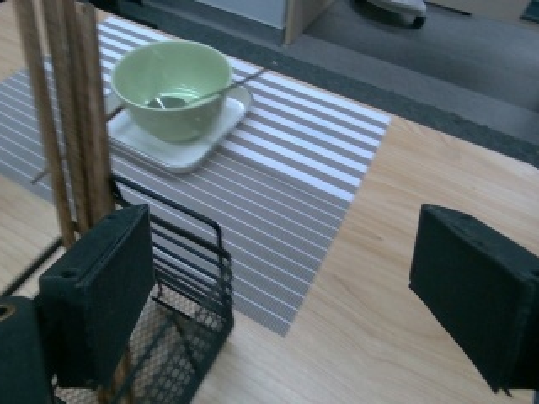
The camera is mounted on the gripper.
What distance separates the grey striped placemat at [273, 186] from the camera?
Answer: 37.1 centimeters or so.
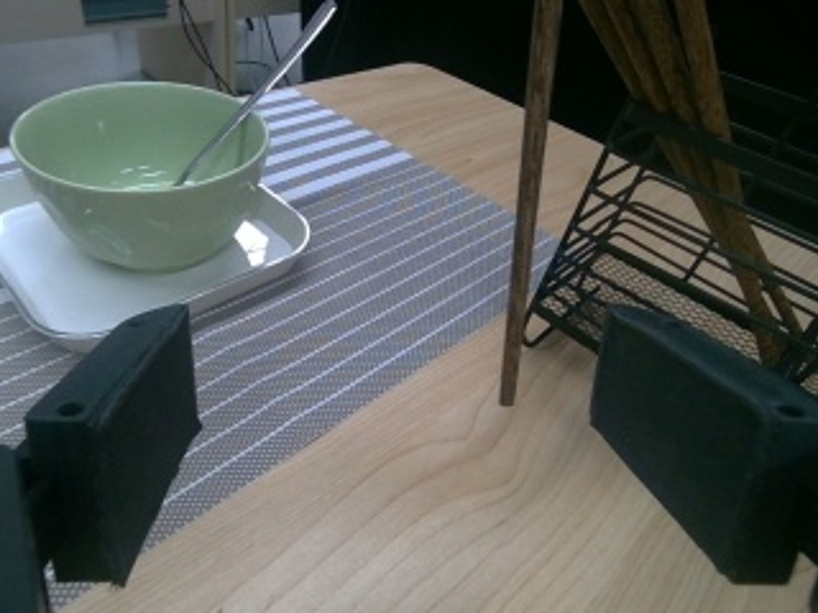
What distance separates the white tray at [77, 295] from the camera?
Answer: 27.5 centimeters or so.
